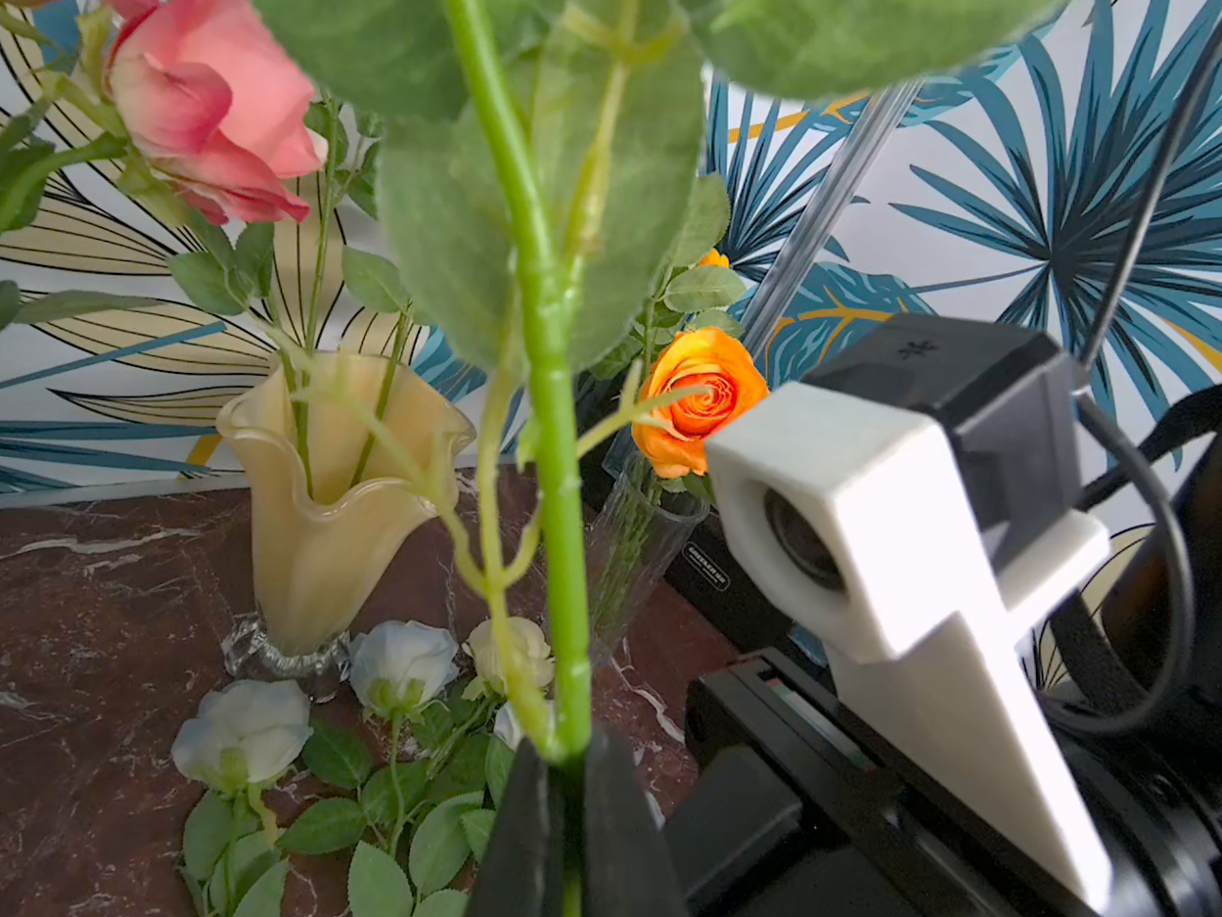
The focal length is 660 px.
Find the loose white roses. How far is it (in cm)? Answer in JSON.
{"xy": [240, 731], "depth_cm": 40.9}
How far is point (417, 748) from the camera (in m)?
0.503
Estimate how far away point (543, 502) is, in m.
0.082
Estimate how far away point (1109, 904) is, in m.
0.115
